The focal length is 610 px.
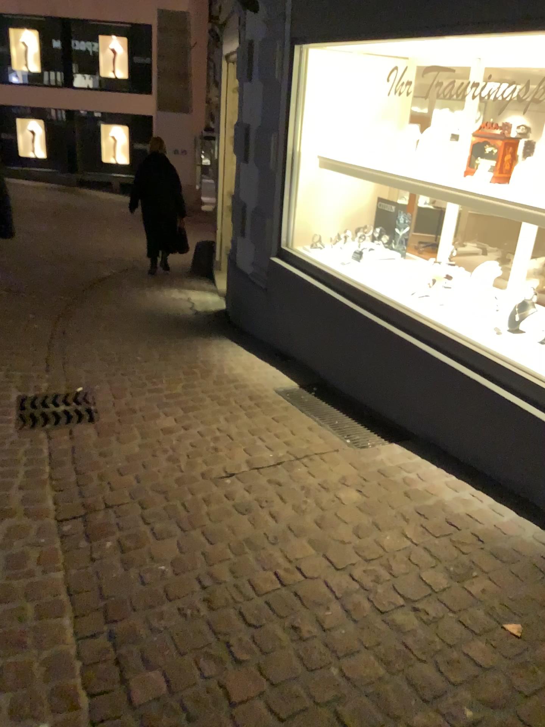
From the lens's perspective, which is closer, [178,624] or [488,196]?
[178,624]

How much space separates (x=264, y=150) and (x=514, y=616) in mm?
3360

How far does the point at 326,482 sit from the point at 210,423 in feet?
2.62

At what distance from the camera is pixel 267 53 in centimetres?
400

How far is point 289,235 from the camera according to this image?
418cm

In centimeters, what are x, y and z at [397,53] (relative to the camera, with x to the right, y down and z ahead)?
(71, -170, 342)

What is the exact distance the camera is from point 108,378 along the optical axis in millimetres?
3643

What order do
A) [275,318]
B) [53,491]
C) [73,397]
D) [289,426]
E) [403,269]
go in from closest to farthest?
[53,491], [289,426], [73,397], [403,269], [275,318]

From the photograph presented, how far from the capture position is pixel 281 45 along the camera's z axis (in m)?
3.74

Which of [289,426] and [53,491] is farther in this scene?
[289,426]

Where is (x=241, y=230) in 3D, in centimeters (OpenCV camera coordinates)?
(-23, -98, 475)

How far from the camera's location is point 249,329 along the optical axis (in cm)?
466

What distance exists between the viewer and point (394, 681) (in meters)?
1.54

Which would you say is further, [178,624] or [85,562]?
[85,562]

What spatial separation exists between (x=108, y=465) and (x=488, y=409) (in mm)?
1620

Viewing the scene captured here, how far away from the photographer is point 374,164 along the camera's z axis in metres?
3.58

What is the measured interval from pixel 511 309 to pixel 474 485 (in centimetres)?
98

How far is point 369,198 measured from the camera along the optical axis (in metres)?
4.38

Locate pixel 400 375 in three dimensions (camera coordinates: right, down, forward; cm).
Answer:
(64, 10, 302)

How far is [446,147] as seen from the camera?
341cm

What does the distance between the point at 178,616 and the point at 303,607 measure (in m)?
0.36

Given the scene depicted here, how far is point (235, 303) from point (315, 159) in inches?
53.7

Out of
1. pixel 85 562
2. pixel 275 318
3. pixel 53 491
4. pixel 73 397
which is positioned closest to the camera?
pixel 85 562
